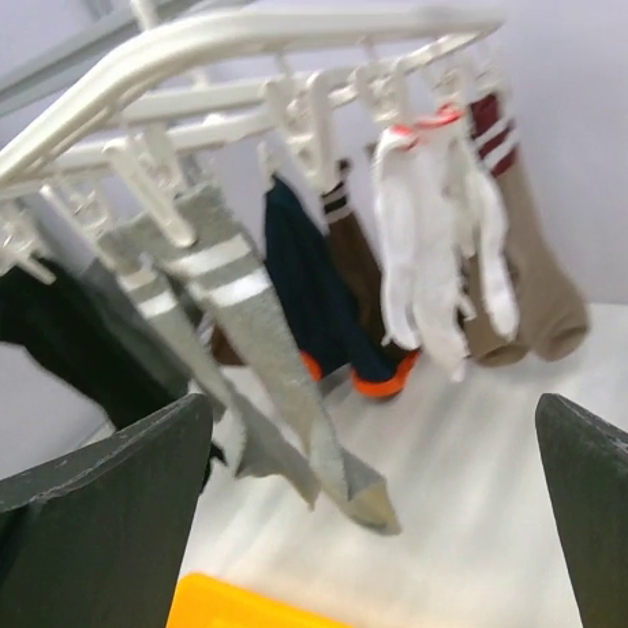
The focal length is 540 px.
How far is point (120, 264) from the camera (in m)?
0.293
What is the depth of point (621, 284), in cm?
69.3
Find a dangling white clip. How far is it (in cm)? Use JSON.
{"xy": [156, 198], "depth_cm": 23.6}
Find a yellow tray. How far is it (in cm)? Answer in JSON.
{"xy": [216, 617], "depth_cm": 51.5}
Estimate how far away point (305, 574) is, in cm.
53.9
